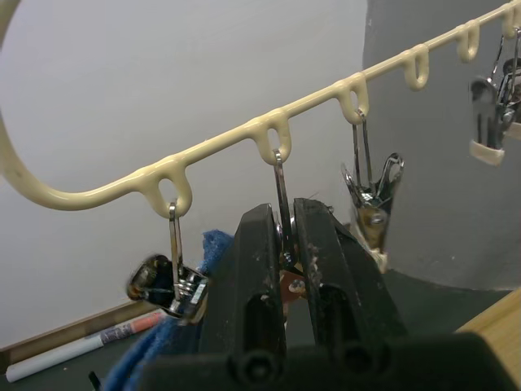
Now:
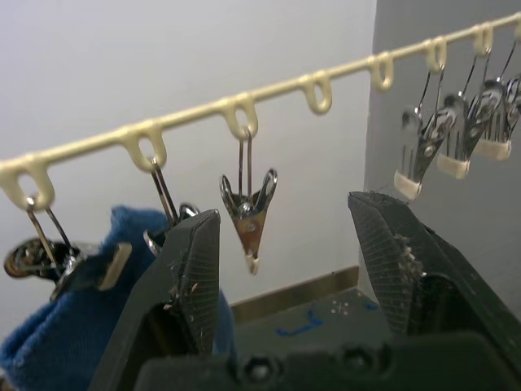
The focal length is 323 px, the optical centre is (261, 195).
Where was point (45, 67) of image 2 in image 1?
[29, 26]
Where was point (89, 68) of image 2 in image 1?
[79, 26]
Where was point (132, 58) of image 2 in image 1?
[124, 14]
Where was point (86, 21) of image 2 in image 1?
out of view
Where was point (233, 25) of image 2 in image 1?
out of view
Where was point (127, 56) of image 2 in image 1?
[119, 13]
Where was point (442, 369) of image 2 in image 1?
on the gripper
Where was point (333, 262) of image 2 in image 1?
hidden
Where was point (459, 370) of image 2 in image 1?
on the gripper
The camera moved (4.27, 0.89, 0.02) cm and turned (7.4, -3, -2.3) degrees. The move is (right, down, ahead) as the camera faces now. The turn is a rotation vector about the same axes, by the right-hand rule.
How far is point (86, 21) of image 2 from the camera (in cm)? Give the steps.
In image 1: out of view, so can't triangulate
Estimated depth ≈ 49.8 cm
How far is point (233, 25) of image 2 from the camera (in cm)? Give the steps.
In image 1: out of view, so can't triangulate
Estimated depth ≈ 57.5 cm
